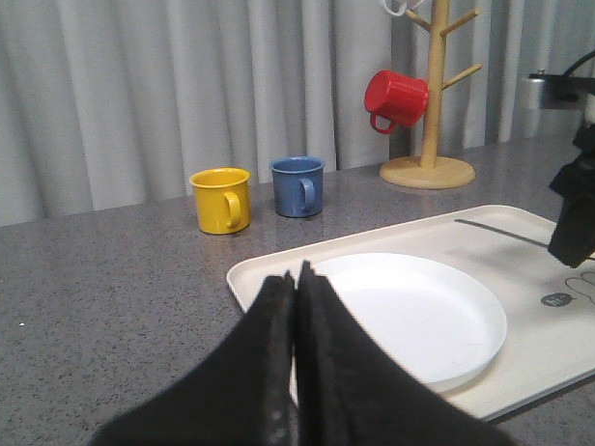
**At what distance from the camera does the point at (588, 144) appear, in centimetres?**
roughly 35.3 centimetres

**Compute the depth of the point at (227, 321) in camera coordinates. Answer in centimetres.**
roughly 42.9 centimetres

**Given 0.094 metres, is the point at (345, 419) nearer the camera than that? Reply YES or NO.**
YES

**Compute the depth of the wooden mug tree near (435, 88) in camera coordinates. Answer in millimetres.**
roughly 726 millimetres

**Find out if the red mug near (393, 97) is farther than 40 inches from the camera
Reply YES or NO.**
NO

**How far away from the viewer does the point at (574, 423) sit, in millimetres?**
roughly 307 millimetres

